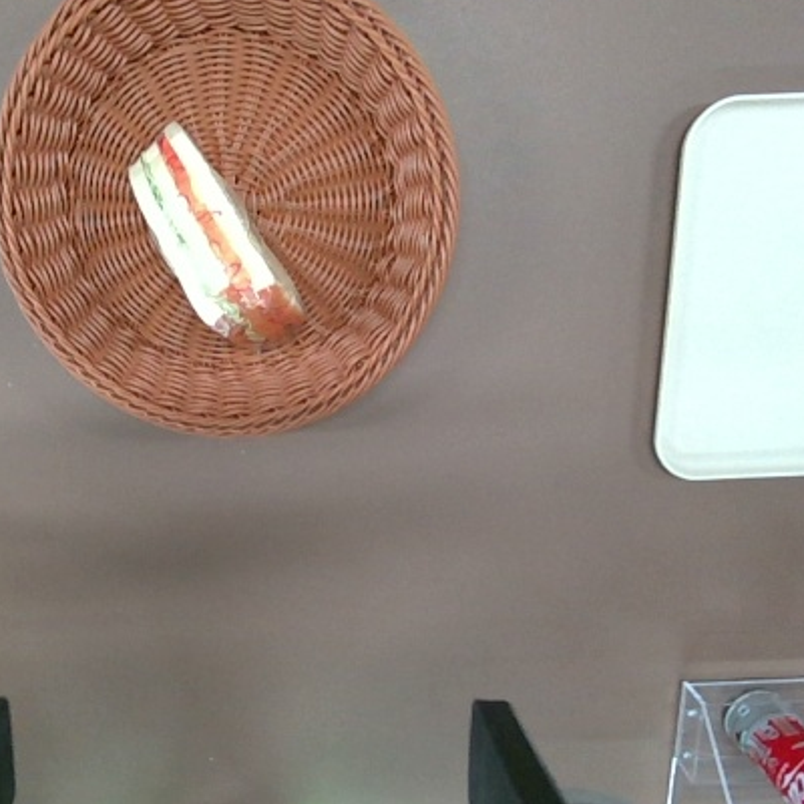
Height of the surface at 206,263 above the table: 10.7 cm
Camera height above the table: 56.3 cm
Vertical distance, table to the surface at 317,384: 4.2 cm
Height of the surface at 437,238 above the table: 5.4 cm
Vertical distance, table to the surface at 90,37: 3.6 cm
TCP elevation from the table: 42.4 cm
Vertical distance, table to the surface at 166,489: 0.0 cm
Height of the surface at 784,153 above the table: 0.0 cm
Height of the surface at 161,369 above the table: 2.2 cm
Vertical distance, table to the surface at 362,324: 2.2 cm
